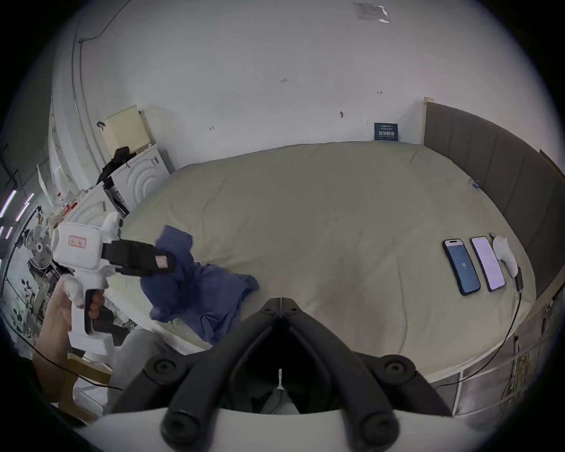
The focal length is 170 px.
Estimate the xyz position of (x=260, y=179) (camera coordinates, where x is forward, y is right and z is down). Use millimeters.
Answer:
(702, -95, -205)

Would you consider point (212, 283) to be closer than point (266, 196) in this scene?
Yes

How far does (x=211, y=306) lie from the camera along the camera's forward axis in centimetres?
28.2

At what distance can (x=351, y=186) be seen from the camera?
527 mm

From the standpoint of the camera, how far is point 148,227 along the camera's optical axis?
62.6cm

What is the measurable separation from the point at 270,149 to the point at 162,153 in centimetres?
120.5

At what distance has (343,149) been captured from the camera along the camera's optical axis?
2.694 ft

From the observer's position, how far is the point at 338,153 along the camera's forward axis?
31.08 inches

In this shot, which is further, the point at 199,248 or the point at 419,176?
the point at 419,176

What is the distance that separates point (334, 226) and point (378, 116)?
97.4 cm

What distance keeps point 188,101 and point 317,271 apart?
1.511 metres

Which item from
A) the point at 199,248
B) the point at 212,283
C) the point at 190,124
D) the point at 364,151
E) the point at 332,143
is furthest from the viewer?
the point at 190,124

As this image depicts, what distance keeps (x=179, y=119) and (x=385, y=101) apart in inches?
62.53

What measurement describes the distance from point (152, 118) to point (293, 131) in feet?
4.548

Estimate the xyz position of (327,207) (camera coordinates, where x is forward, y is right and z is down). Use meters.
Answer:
(0.467, 0.128, -0.053)

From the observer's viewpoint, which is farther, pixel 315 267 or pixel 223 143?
pixel 223 143

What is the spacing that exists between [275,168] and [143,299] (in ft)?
2.443

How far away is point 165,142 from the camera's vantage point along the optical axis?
124.7cm

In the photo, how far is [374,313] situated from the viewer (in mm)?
240

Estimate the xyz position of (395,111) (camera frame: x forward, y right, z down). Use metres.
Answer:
(0.764, 0.746, -0.758)

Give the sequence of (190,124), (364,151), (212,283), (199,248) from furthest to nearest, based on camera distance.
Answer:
(190,124) → (364,151) → (199,248) → (212,283)

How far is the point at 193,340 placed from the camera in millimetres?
268

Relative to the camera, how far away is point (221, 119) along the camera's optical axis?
3.452ft
